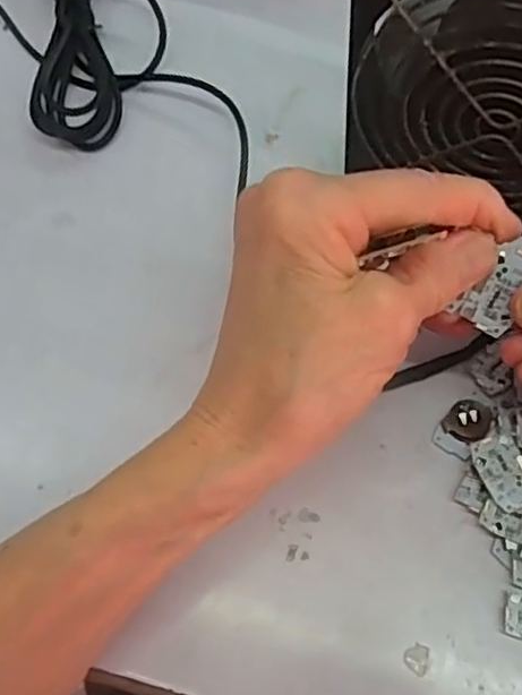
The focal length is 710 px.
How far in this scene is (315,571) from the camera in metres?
0.262

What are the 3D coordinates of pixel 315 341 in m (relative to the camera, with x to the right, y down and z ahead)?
(0.016, -0.001, 0.199)

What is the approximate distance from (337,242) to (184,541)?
103 mm

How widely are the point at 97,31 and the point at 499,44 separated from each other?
0.213 m

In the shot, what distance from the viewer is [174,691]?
24.6 cm

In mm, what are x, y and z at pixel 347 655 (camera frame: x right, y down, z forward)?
(32, 114, 248)

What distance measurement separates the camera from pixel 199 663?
0.249m

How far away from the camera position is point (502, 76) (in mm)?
250

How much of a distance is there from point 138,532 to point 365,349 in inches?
3.47

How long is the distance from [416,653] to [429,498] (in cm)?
5.9

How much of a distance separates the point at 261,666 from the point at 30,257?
20.0cm

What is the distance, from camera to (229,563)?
10.40 inches

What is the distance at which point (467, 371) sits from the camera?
28.7 centimetres

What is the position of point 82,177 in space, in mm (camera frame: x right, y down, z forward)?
(-79, -75, 349)

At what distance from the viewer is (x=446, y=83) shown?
263mm

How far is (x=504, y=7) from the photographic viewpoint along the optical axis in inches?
9.01

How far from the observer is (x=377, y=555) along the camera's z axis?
0.261 meters

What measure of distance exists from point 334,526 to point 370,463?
29 millimetres
